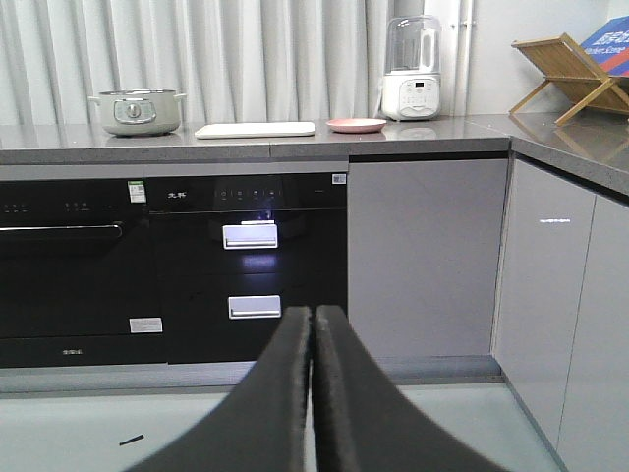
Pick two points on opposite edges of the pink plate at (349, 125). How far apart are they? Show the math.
Actual size ≈ 16.9 cm
Opposite edges: (329, 125), (383, 125)
Size in pixels = 383 - 329 = 54 px
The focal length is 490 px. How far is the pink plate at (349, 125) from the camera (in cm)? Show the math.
Depth = focal length × actual size / size in pixels = 490 × 16.9 / 54 = 153.4 cm
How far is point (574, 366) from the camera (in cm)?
110.0
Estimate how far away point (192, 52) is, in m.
1.87
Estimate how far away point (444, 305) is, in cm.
154.8
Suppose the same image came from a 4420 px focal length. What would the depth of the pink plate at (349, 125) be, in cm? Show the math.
Depth = focal length × actual size / size in pixels = 4420 × 16.9 / 54 = 1383.3 cm
